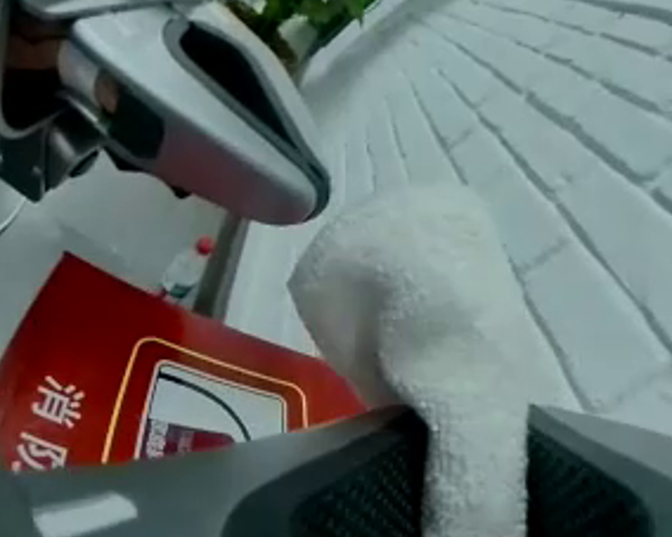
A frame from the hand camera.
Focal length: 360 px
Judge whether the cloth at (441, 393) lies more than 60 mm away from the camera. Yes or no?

Yes.

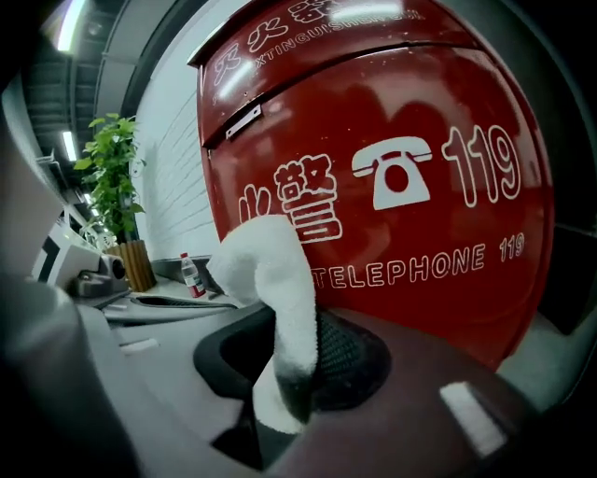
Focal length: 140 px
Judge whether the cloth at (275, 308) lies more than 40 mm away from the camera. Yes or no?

Yes.

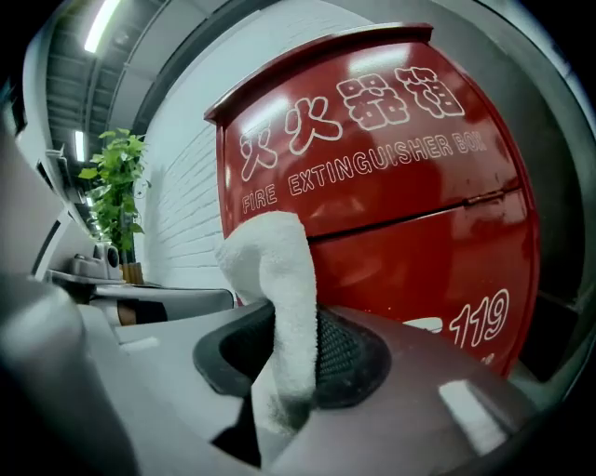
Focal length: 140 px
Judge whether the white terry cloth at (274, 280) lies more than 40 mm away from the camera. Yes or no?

Yes.

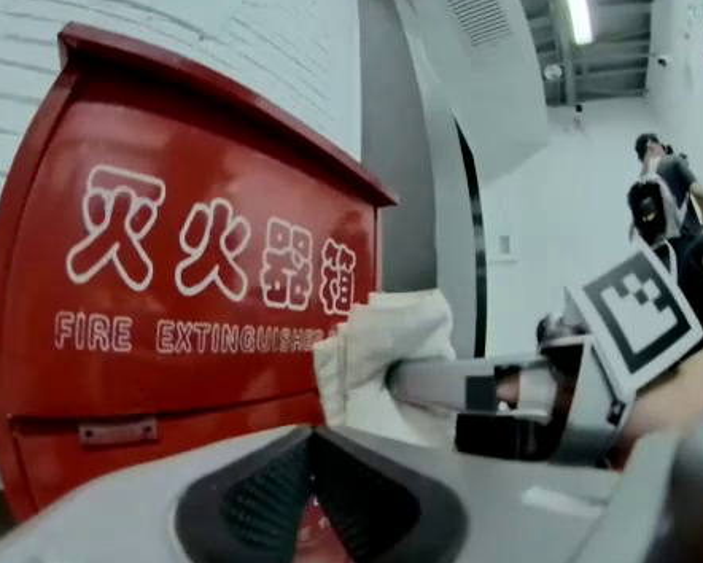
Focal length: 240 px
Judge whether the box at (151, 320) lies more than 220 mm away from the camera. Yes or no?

No.

